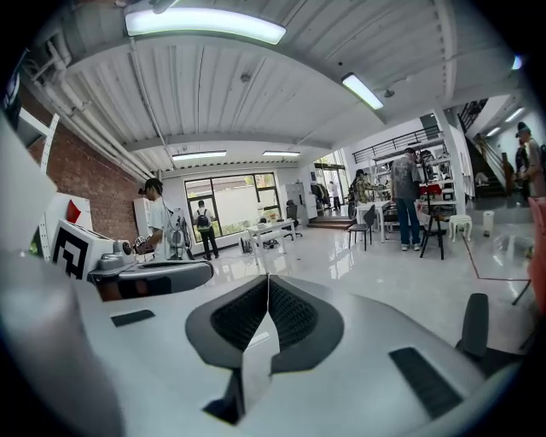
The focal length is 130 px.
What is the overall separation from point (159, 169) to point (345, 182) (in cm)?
699.9

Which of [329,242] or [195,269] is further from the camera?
[329,242]

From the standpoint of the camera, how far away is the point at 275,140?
9.912 ft

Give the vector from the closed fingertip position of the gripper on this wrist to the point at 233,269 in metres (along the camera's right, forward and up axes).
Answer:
(-0.775, 2.440, -1.117)

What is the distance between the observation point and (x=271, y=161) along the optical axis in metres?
5.065

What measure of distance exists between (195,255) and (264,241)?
308.0 centimetres

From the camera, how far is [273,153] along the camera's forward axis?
330.5cm

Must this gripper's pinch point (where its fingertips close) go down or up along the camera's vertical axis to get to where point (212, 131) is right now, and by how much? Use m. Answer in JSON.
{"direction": "up", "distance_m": 1.784}

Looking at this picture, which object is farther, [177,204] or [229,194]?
[229,194]

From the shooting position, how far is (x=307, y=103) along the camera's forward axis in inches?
75.90

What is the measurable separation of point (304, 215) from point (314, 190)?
115.5cm

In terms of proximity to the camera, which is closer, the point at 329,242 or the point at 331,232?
the point at 329,242

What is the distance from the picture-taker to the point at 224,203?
4.640 m

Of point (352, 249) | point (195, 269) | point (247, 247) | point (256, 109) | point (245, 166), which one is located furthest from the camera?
point (245, 166)

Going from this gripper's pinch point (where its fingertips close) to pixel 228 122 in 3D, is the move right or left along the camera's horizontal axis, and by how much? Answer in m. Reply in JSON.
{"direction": "left", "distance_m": 0.815}

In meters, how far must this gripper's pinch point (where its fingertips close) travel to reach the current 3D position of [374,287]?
1.787

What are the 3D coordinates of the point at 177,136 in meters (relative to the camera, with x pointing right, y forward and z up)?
(-1.841, 1.983, 1.539)

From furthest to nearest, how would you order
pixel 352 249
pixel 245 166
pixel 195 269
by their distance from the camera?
pixel 245 166, pixel 352 249, pixel 195 269

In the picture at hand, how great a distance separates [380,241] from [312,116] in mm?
3059

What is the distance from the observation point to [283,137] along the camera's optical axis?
314.6 cm

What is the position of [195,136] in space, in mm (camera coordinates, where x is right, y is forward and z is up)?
(-1511, 2167, 1581)

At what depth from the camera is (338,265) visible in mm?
1879

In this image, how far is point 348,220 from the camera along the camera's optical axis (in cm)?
391.0

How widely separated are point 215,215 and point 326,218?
13.956ft

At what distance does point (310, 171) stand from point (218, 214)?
4211 mm

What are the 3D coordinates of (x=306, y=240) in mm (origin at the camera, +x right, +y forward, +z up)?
(1043, 3573, -753)

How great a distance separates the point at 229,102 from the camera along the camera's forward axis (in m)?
1.645
